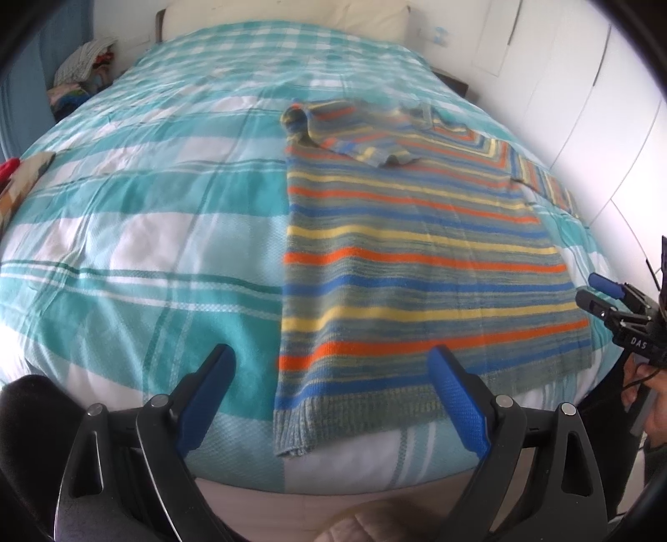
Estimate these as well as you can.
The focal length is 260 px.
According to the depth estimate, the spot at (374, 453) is 13.5 centimeters from the camera.
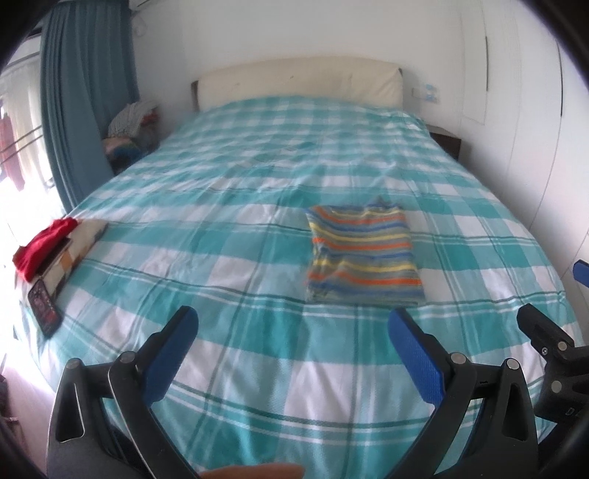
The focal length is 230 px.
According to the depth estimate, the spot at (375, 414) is 18.8 centimeters from the camera.
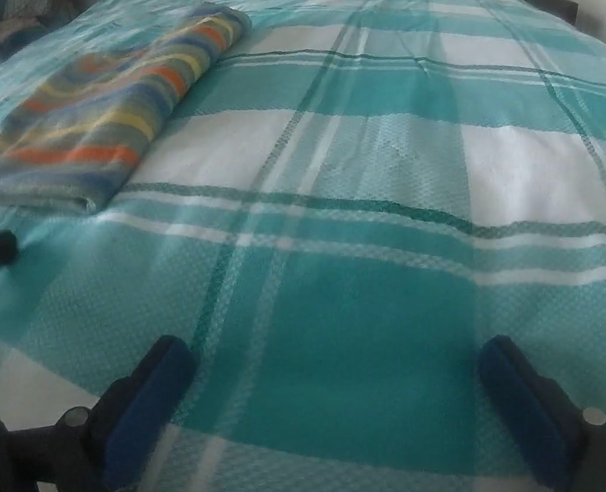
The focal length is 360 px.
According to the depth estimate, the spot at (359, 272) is 11.5 centimeters from the camera.
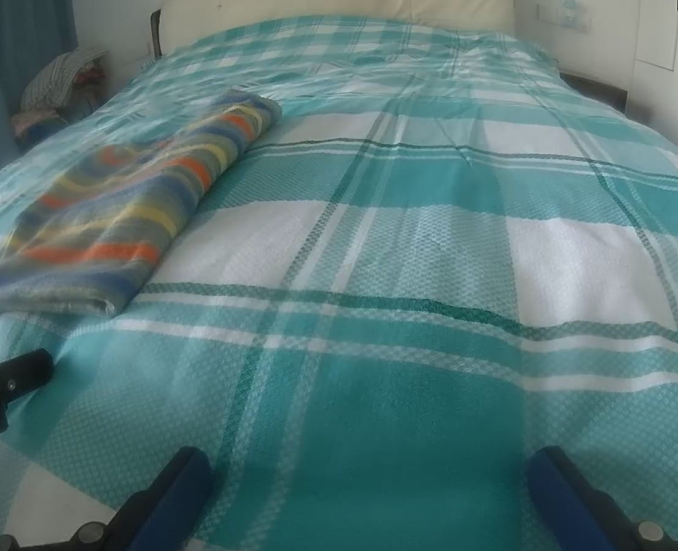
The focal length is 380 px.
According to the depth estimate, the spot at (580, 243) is 15.2 centimeters from the camera.
